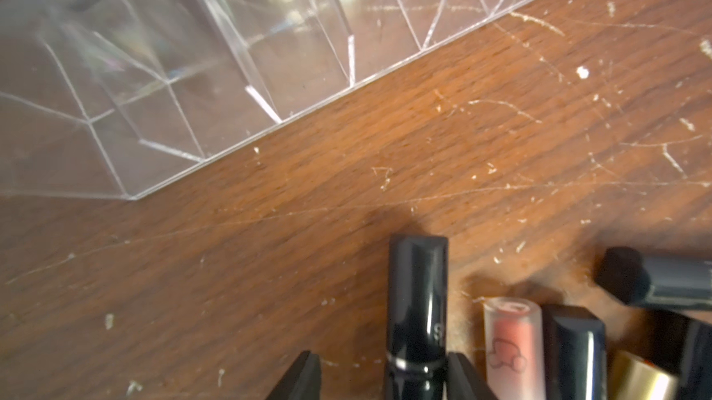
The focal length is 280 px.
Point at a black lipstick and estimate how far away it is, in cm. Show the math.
Position in the image: (418, 307)
Edges: (386, 329), (446, 332)
Size in the image = √((446 − 386)² + (332 − 329)²) = 60 px
Actual size ≈ 1.9 cm
Depth = focal length × actual size / size in the image = 280 × 1.9 / 60 = 8.9 cm
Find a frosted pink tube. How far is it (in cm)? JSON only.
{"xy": [513, 355], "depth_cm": 9.2}
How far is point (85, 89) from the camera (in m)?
0.098
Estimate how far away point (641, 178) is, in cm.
11.5
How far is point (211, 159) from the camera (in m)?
0.100
